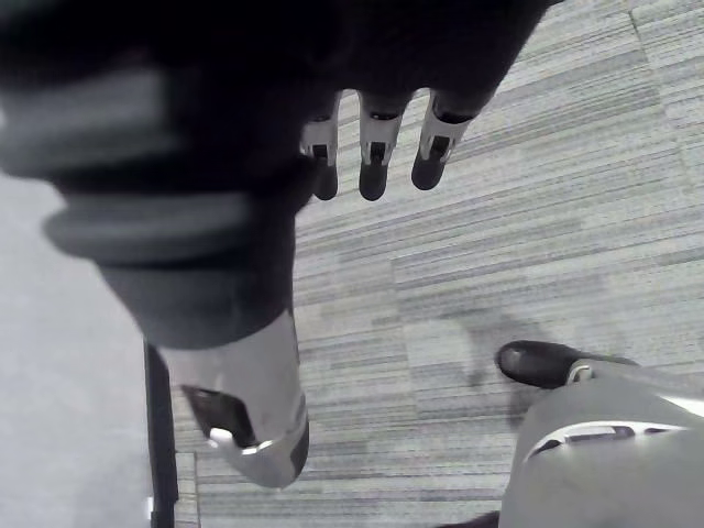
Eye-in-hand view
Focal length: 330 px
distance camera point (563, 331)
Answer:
50.4 centimetres
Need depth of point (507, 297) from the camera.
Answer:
53.7 centimetres
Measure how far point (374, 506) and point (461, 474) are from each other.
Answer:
16.1 centimetres
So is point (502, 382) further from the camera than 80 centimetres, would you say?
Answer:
no
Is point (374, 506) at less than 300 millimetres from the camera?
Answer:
no
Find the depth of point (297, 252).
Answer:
69.7 centimetres
